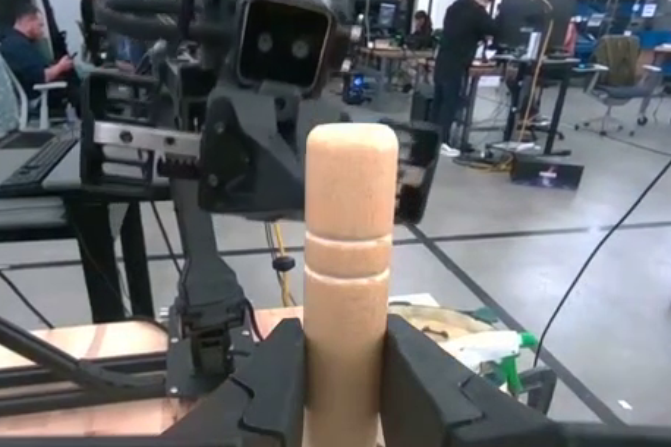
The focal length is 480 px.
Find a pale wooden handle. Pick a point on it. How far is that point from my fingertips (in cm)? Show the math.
Where the fingertips would meet: at (336, 336), depth ≈ 10.9 cm
Pale wooden handle: at (350, 148), depth ≈ 8.1 cm
Ahead = object depth - fingertip depth = 8.1 - 10.9 = -2.8 cm
Right of the fingertips ≈ 0.0 cm
Down from the fingertips ≈ -3.7 cm
Total distance = √(ahead² + right² + down²) = √((-2.8)² + 0.0² + (-3.7)²) = 4.6 cm
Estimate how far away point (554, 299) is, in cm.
249.2
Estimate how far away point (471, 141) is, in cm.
508.8
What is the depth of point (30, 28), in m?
3.807
